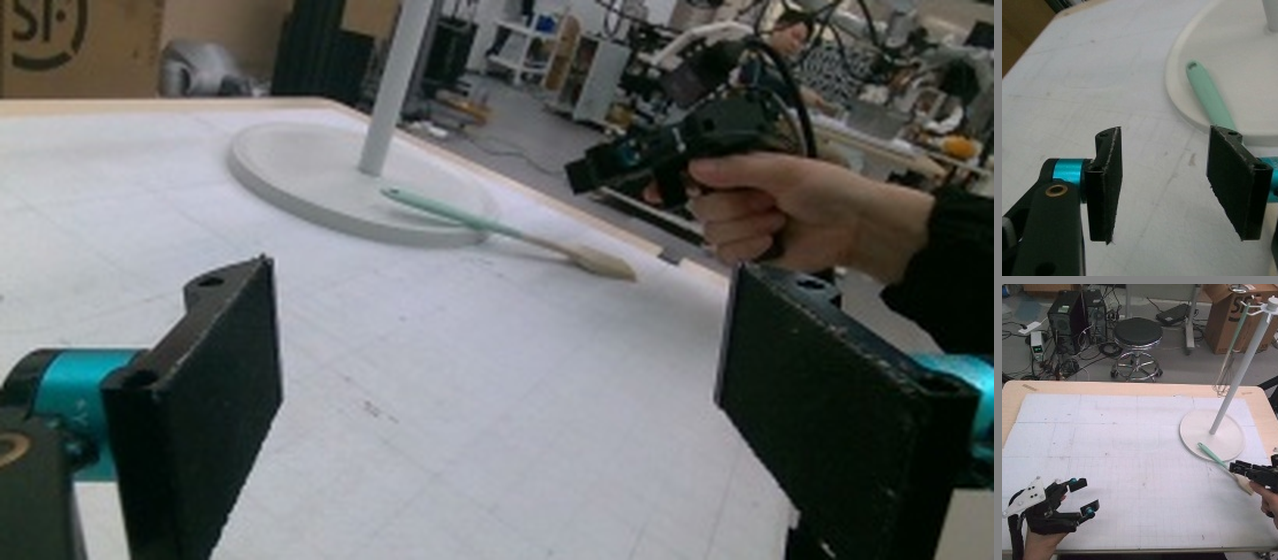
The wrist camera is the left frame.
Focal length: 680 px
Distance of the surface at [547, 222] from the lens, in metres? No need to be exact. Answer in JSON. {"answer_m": 0.61}
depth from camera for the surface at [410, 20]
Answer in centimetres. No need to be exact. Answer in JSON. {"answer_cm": 48}
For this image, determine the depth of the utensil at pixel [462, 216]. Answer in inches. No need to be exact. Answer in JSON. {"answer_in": 19}
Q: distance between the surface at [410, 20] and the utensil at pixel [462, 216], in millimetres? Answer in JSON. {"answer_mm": 145}
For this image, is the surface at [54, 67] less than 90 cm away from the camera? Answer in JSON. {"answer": false}
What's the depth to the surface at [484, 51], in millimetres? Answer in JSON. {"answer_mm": 4534}
